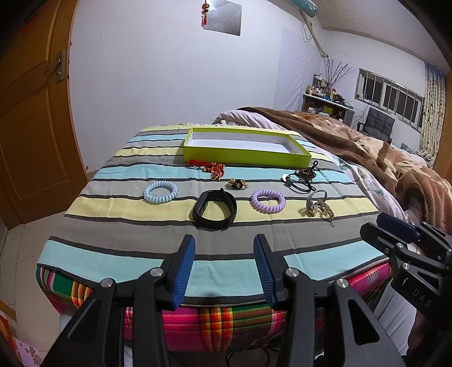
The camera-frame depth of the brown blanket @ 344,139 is 700 millimetres.
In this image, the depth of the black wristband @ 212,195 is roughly 251 millimetres.
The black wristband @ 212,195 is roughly 55 millimetres across.
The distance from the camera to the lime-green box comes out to 473 millimetres.
